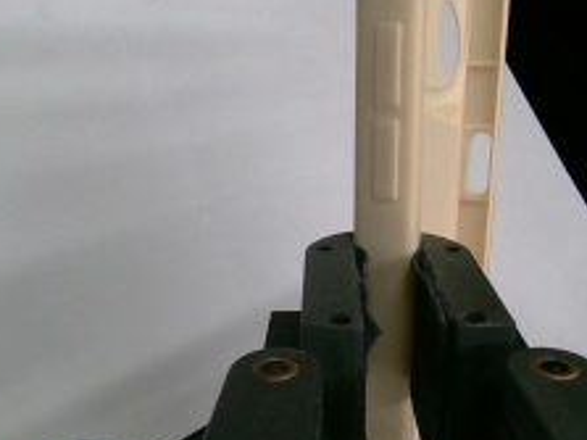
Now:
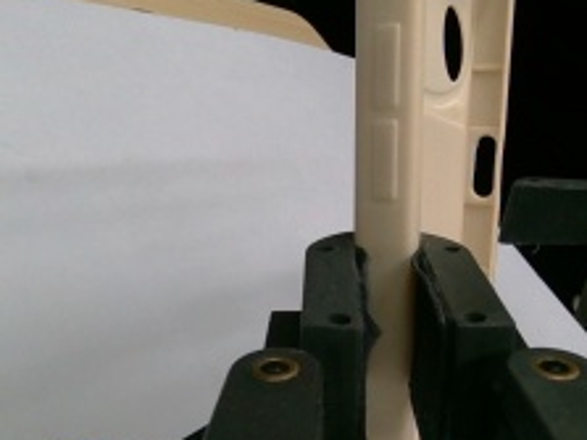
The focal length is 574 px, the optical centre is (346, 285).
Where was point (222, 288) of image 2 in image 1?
[248, 158]
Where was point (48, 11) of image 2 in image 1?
out of view
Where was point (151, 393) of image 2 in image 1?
[173, 270]
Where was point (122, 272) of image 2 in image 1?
[142, 132]
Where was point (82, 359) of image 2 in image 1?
[102, 228]
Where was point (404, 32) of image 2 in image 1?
moved
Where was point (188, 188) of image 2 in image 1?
[214, 36]
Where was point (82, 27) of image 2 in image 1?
out of view
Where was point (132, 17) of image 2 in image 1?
out of view
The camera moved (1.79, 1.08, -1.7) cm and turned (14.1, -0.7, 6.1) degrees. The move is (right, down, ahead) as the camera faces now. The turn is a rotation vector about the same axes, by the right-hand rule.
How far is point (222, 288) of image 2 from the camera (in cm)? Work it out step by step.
In image 1: (248, 158)
Lens distortion: small
Corrected for the turn = (248, 158) rotated by (-14.1, 0.7, -6.1) degrees = (252, 312)
Disparity in x = 252 - 222 = 30 px
Pixels from centre = 252 - 346 = -94 px
Depth = (focal length * move right - pixels from centre * move ahead) / disparity = (574 * 1.79 - (-94) * (-1.7)) / 30 = (1027.46 - 159.8) / 30 = 867.66 / 30 = 28.9 cm
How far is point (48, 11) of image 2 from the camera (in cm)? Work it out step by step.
In image 1: out of view, so can't triangulate
Depth by eye: about 33.6 cm
